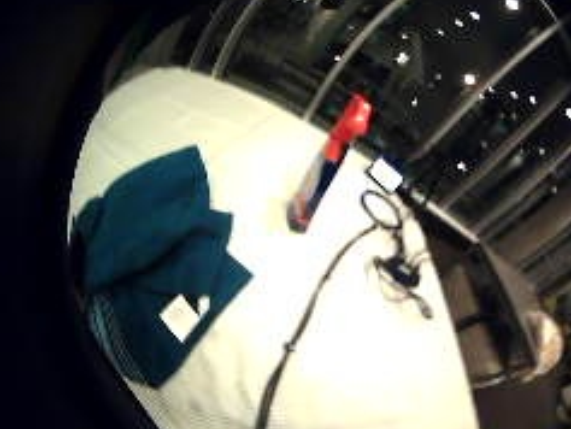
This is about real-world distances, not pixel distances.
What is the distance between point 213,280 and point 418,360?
38.0cm

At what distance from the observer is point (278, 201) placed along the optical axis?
40.9cm

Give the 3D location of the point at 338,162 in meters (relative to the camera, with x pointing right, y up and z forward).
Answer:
(0.073, 0.075, 0.274)

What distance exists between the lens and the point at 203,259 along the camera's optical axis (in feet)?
0.905

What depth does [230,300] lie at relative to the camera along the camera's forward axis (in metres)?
0.254

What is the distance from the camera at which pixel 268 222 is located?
366 mm

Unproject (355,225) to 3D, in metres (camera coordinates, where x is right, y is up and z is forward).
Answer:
(0.163, -0.026, 0.443)

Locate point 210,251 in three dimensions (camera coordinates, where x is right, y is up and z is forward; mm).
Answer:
(-115, -52, 287)

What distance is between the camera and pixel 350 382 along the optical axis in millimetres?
213

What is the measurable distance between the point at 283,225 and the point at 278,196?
0.071m

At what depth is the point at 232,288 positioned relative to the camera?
10.49 inches

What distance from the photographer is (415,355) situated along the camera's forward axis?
0.826 feet

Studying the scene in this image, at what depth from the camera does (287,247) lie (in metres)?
0.349

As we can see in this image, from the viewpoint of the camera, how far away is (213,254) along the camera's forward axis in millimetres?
286
